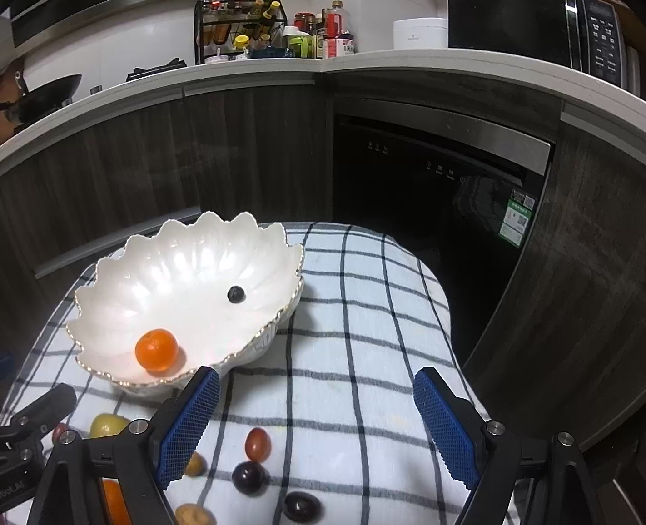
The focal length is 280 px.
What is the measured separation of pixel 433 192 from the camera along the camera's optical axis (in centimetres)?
51.5

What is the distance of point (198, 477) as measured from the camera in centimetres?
15.7

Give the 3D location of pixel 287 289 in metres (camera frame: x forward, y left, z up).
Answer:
(0.290, 0.037, -0.029)

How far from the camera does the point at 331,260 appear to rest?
407 millimetres

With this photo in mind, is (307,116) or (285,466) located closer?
(285,466)

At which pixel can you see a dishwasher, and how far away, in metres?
(440,177), 0.486 metres

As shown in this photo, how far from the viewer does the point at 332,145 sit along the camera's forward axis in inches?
31.13

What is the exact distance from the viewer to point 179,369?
0.239 meters

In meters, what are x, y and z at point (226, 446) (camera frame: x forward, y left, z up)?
(0.186, 0.080, -0.151)

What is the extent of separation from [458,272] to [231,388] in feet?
1.530

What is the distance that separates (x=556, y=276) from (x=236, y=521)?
48.6 centimetres

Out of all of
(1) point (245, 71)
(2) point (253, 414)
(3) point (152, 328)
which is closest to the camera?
(2) point (253, 414)

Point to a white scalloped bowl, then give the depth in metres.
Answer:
[167,273], 0.361 metres

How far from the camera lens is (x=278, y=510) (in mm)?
142

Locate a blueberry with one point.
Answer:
(236, 294)

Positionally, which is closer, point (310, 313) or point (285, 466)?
point (285, 466)

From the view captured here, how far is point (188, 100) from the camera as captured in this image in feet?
1.835

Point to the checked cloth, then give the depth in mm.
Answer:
(358,295), 343 mm

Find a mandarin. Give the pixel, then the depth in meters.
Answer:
[156,350], 0.219 meters

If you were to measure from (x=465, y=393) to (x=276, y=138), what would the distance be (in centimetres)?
75.0

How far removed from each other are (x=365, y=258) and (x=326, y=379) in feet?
0.676

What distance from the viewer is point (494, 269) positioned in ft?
1.403

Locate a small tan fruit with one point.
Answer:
(195,519)
